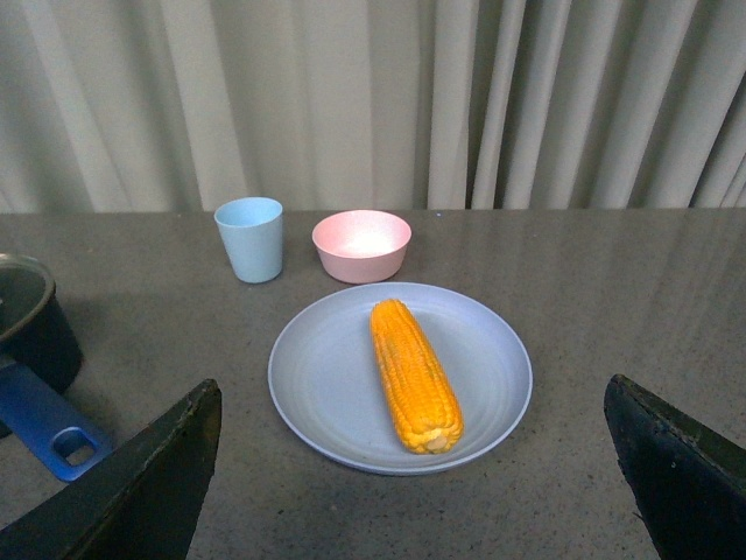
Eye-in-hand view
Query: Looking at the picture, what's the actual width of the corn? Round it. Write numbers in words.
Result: two inches
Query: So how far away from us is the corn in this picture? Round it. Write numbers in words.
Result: fourteen inches
